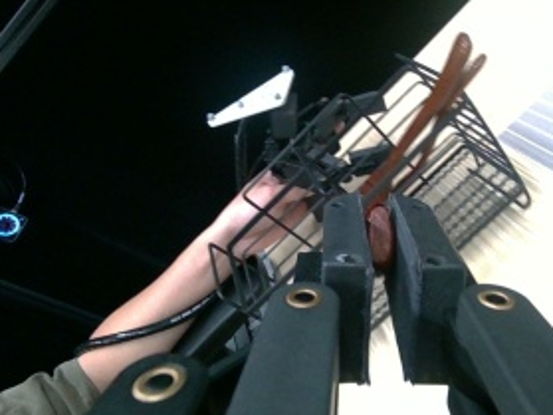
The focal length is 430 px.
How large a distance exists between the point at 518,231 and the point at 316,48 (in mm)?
898

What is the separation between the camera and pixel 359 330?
7.7cm

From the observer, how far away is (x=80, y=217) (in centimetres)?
125.2

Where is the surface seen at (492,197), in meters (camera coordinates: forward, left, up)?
(0.348, -0.185, 0.008)

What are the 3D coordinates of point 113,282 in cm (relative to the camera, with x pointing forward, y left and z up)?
(132.6, 46.6, -21.8)

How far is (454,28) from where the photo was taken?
50.8cm

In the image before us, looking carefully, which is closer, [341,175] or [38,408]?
[341,175]

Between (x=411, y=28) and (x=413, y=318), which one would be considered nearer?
(x=413, y=318)

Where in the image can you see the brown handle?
(379,243)

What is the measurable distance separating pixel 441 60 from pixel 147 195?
3.124 ft

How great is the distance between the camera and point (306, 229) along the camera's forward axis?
49.5 cm

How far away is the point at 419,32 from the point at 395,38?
0.071 m

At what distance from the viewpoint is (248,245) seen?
461 millimetres

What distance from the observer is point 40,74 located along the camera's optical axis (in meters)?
1.009

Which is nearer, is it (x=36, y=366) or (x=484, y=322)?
(x=484, y=322)

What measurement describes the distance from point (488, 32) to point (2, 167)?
3.658ft

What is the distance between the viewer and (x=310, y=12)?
105.0cm

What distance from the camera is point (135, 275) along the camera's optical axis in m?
1.376
